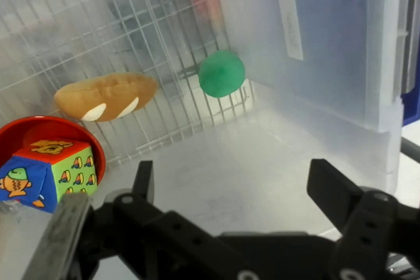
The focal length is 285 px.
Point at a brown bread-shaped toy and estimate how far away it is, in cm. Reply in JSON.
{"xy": [107, 95], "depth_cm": 39.0}
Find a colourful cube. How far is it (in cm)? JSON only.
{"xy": [73, 171], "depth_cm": 39.6}
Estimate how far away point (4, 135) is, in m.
0.389
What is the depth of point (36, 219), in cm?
49.2
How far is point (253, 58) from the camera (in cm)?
40.7
